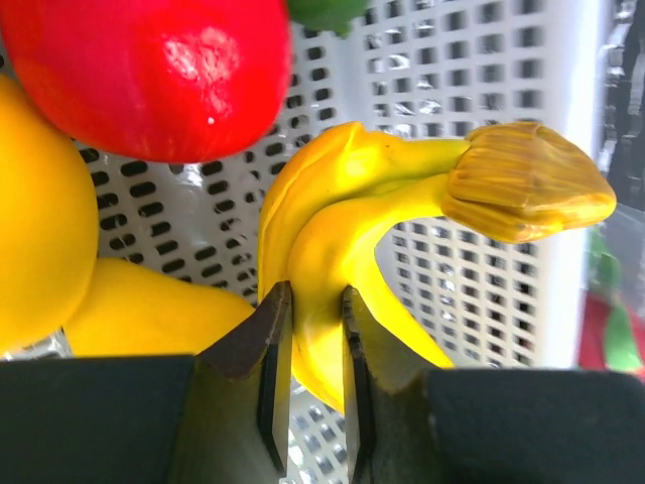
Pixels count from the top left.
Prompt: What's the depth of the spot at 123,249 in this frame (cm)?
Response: 17.2 centimeters

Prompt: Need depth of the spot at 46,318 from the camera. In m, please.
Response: 0.123 meters

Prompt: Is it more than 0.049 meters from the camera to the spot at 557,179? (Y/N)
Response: Y

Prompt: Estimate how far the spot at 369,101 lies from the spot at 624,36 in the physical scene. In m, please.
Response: 0.257 meters

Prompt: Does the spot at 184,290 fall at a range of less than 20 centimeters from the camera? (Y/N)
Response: Y

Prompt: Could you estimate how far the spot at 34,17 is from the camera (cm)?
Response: 9.9 centimeters

